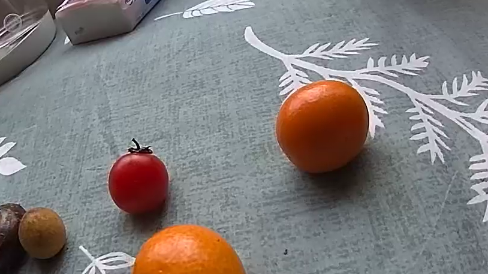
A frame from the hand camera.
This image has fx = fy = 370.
[request] Should the operator aim the camera further right or left to push the brownish fruit at (42, 228) out of the frame sooner?
[reply] right
[request] Scanning this photo from bottom to top, which do you reach first, the tomato at (138, 179) or the brownish fruit at (42, 228)?
[reply] the brownish fruit
[request] Would the tomato at (138, 179) get closer to the centre if the camera's view shifted right?
[reply] no
